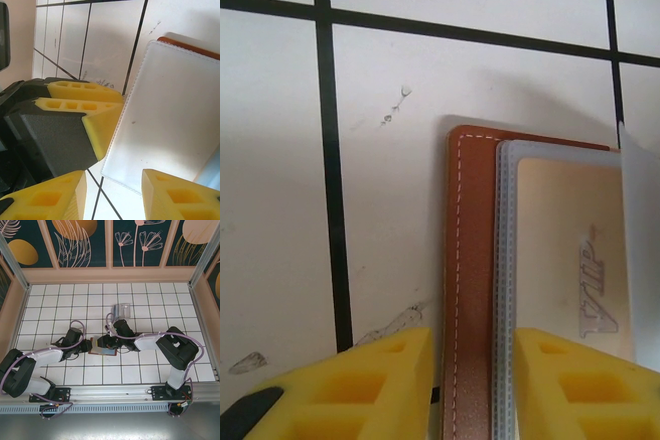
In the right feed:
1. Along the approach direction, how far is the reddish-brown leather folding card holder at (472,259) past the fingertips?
0.02 m
